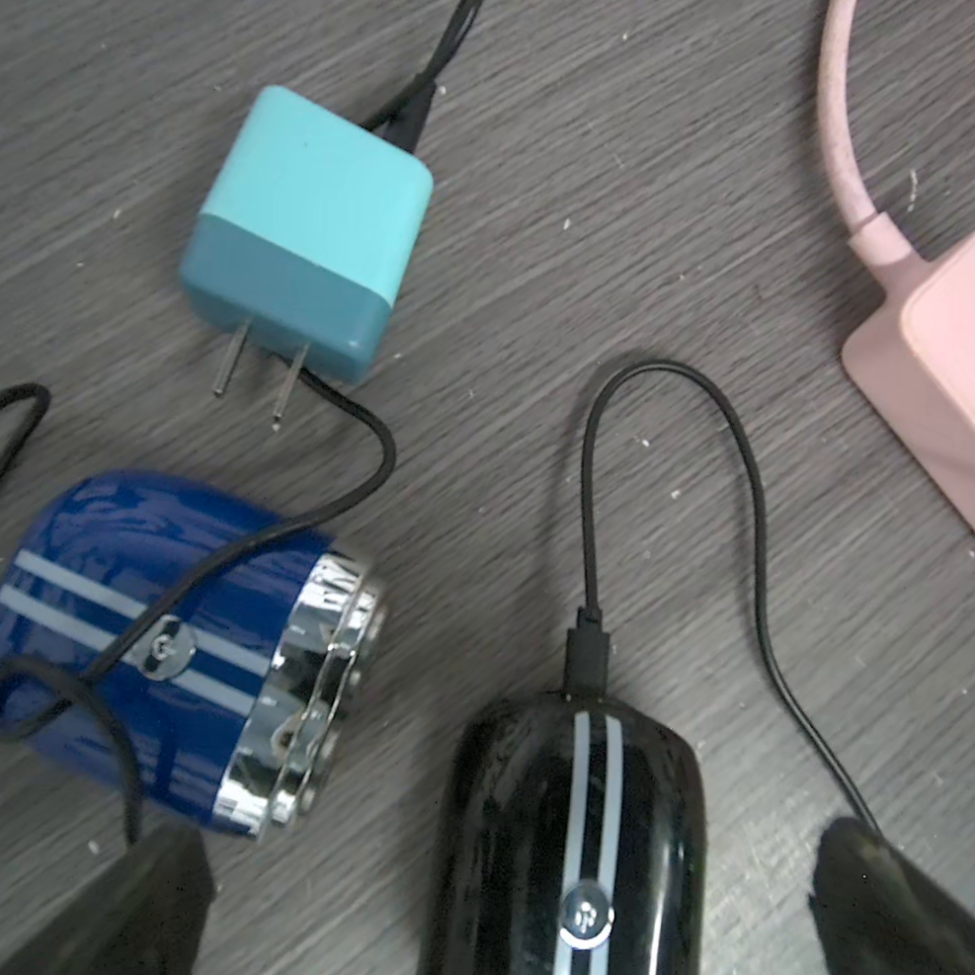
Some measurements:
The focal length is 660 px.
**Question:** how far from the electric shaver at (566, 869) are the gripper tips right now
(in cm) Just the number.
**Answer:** 3.3

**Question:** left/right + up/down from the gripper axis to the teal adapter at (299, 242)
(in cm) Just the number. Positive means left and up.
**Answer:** 3.9, 6.9

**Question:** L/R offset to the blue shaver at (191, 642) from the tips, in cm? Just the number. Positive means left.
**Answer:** 5.4

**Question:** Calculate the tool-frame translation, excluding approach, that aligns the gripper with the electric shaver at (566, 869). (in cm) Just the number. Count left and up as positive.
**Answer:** -1.3, -2.6

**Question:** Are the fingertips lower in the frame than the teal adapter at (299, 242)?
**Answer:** yes

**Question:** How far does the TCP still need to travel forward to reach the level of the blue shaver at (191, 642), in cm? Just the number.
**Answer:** 3.1

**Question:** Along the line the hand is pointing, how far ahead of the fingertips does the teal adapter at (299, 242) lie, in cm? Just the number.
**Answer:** 7.6

